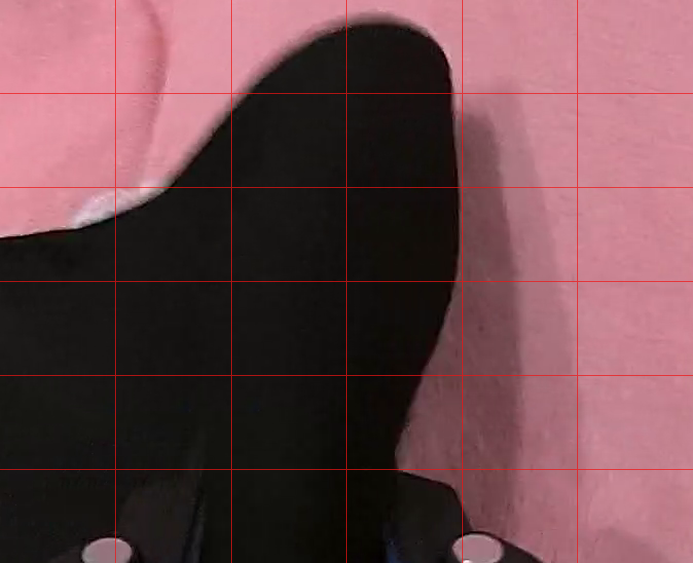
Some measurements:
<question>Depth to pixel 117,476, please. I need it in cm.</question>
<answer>around 15.6 cm</answer>
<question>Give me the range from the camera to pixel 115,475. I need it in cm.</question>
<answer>around 15.7 cm</answer>
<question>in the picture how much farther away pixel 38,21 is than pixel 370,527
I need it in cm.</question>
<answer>around 30.2 cm</answer>
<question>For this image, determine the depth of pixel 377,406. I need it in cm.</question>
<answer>around 11.1 cm</answer>
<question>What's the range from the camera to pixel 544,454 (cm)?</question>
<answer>around 12.4 cm</answer>
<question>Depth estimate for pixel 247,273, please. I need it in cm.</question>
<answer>around 12.1 cm</answer>
